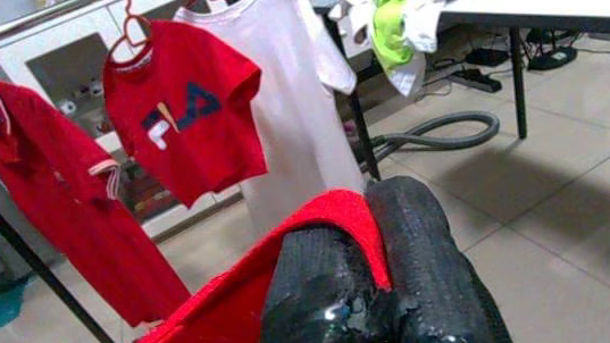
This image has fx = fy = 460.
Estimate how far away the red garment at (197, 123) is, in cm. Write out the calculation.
Physical span ~ 35.2 cm
Endpoints: (152, 22), (226, 187)
Span in pixels = sqrt((226 - 152)**2 + (187 - 22)**2) = 181 px
Distance = focal length * physical span / span in pixels = 460 * 35.2 / 181 = 89.5 cm
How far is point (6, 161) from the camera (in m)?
0.856
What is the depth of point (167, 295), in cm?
93.2
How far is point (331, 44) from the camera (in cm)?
90.5
